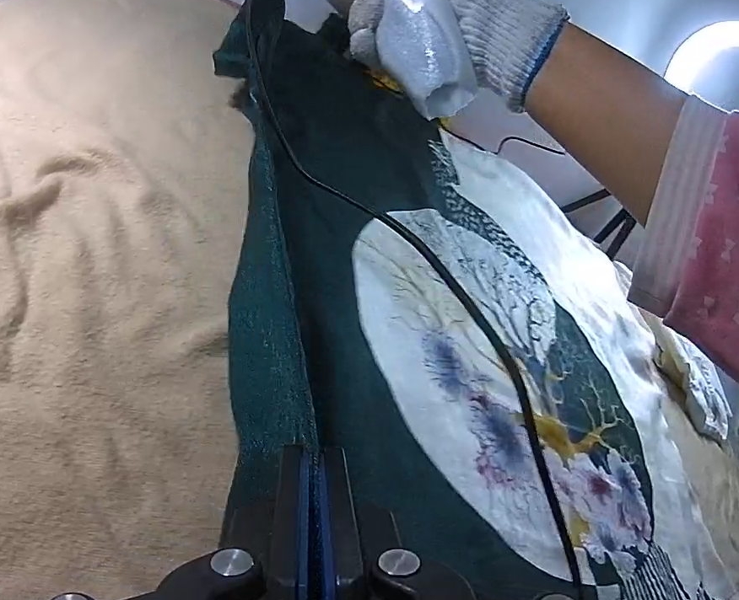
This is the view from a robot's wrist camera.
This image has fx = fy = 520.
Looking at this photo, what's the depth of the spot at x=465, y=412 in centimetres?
25.2cm.

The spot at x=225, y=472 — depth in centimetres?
14.9cm.

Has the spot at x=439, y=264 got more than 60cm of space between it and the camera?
No.

